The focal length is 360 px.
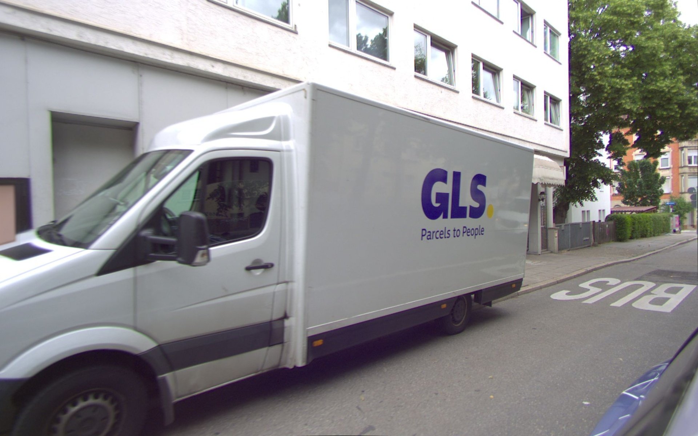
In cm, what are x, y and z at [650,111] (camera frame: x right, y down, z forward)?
(1601, -515, 1888)

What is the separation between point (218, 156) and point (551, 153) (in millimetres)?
15768

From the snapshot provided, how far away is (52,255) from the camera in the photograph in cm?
216

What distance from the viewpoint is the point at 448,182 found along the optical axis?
174 inches

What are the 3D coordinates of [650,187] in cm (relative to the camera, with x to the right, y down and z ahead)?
(3129, -263, 3693)

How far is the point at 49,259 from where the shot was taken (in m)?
2.14

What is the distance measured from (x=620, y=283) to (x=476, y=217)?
6446mm

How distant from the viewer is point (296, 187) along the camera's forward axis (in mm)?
3173

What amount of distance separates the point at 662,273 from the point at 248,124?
39.7ft

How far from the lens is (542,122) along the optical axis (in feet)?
46.8

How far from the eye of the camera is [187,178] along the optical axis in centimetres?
257

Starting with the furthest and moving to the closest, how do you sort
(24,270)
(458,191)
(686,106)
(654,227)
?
(654,227) > (686,106) > (458,191) > (24,270)

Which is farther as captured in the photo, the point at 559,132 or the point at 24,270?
the point at 559,132

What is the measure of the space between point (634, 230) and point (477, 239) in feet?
79.1

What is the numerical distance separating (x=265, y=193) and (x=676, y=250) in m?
21.8

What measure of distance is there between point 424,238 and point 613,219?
77.4 ft

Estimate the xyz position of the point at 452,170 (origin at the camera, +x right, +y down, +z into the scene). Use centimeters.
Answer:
(134, -52, 446)

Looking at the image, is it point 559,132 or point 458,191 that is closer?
point 458,191

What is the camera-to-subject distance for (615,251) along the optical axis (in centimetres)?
1617

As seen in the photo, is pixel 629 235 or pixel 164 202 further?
pixel 629 235

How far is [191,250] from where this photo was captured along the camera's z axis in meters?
2.59

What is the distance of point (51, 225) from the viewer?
287 centimetres

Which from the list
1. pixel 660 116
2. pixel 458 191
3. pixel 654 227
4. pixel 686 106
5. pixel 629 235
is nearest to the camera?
pixel 458 191
